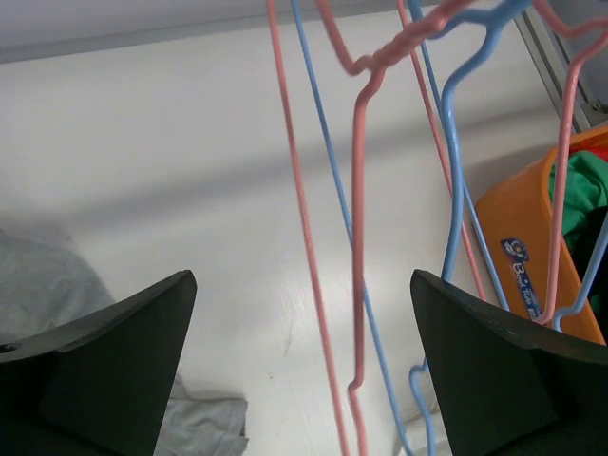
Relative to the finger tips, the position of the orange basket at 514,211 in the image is higher.
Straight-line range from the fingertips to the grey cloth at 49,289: 41.3 centimetres.
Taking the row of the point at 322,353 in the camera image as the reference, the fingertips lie above it.
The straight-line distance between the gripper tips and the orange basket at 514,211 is 42.5 centimetres.
